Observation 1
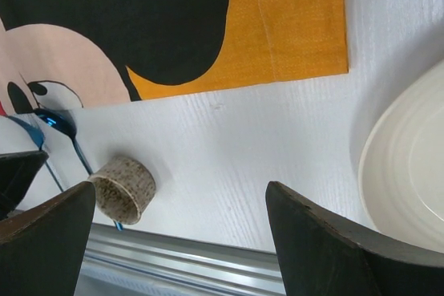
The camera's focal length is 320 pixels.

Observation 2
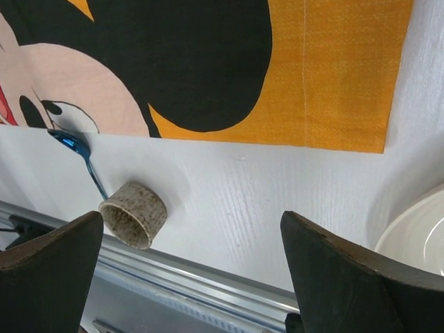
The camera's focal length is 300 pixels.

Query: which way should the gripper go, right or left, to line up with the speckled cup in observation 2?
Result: Left.
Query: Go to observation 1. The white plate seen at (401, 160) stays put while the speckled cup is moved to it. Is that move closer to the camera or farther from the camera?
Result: Closer.
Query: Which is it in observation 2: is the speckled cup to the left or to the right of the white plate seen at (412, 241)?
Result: Left.
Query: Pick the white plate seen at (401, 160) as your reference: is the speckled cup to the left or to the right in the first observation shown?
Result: Left.
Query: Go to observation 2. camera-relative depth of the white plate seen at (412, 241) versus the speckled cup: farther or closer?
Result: Closer.
